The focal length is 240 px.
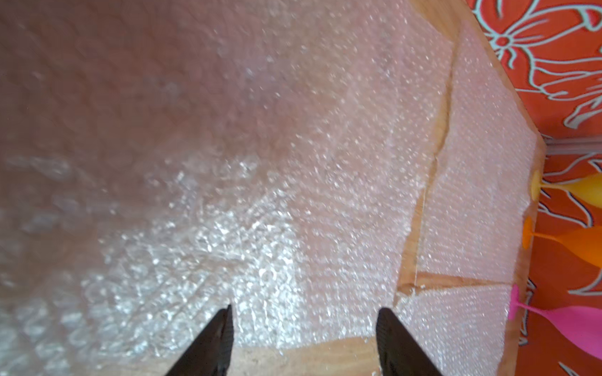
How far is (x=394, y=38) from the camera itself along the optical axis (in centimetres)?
22.8

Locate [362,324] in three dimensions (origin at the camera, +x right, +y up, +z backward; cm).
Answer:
(5.9, -12.3, -22.9)

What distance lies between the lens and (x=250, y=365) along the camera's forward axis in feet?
0.54

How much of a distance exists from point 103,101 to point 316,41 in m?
0.14

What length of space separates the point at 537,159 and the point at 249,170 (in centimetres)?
74.1

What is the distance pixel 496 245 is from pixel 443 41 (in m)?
0.36

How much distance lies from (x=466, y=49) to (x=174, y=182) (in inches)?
14.96

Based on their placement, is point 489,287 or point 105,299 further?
point 489,287

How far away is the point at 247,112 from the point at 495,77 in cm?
43.5

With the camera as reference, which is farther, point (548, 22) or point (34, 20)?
point (548, 22)

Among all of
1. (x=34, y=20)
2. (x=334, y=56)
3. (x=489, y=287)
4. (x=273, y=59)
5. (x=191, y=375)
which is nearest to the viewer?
(x=191, y=375)

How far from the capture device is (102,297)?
4.60 inches

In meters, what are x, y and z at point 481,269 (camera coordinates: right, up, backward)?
(0.302, -0.127, -0.395)

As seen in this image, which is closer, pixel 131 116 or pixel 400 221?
pixel 131 116

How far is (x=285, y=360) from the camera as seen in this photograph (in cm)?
18.1

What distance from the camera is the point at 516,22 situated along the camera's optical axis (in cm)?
36.3

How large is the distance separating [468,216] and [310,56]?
326 mm

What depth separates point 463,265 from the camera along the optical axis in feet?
1.16

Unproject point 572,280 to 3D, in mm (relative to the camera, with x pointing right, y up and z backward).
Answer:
(698, -222, -601)

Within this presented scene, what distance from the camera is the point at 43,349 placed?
0.11 metres

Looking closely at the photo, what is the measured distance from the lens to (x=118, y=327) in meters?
0.12

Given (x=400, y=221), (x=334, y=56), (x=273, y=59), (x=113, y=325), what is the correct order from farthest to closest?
1. (x=400, y=221)
2. (x=334, y=56)
3. (x=273, y=59)
4. (x=113, y=325)

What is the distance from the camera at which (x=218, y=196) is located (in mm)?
144
